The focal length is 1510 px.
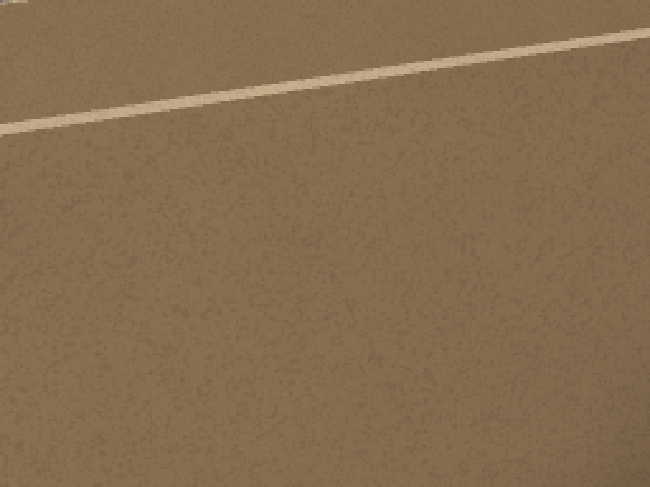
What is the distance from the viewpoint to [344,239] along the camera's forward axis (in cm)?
28.1

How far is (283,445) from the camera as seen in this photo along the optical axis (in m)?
0.285

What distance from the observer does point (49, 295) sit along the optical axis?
26.6cm

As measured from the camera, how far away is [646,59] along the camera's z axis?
29.5cm

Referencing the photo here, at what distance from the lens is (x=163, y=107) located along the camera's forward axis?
0.270m

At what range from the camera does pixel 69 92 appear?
647mm

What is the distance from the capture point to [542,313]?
298mm

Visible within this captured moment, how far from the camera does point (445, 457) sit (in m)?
0.296
